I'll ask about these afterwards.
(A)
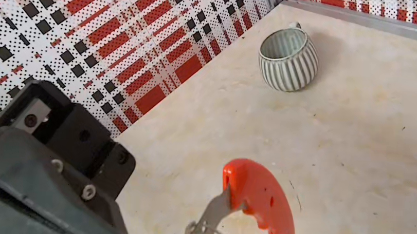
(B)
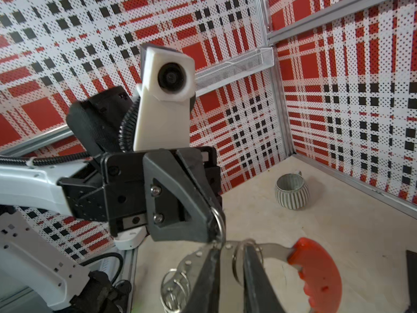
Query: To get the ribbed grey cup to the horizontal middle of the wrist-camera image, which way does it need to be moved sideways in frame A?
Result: left
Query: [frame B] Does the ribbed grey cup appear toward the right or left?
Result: right
